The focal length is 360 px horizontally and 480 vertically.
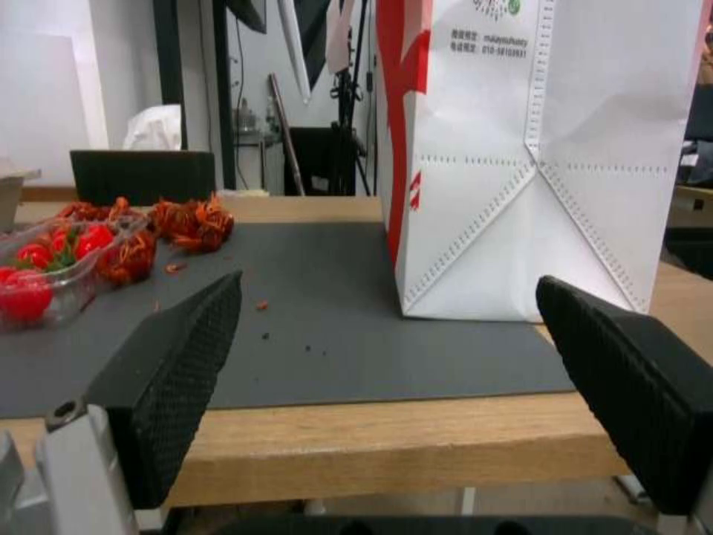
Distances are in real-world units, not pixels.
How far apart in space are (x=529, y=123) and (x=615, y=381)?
204 mm

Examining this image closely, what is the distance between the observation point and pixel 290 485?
17.3 centimetres

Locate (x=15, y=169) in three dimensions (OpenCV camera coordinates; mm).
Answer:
(-463, -98, 483)

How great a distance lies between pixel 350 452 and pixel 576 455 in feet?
0.373

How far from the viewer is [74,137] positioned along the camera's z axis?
0.710 metres

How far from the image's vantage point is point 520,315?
282mm

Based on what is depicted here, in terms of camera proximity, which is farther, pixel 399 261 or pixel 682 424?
pixel 399 261

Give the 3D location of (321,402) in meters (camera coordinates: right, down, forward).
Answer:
(-0.020, 0.058, 0.202)

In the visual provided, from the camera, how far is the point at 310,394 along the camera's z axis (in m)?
0.207

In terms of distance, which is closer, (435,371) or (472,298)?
(435,371)

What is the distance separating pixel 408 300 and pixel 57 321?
0.275m

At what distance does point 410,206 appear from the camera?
0.878 feet

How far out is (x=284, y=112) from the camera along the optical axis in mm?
2774

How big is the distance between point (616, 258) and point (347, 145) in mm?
1971

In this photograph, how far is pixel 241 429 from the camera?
0.603 feet

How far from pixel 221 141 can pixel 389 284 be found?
1204 millimetres

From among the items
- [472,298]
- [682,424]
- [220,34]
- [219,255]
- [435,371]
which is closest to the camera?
[682,424]

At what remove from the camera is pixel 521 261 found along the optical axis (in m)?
0.274

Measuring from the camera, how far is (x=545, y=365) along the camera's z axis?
0.768 ft

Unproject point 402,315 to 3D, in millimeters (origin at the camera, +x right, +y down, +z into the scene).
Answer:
(36, 30, 286)

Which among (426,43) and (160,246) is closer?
(426,43)

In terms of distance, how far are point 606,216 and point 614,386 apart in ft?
0.725

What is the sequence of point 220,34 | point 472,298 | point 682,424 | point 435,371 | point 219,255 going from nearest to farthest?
point 682,424
point 435,371
point 472,298
point 219,255
point 220,34
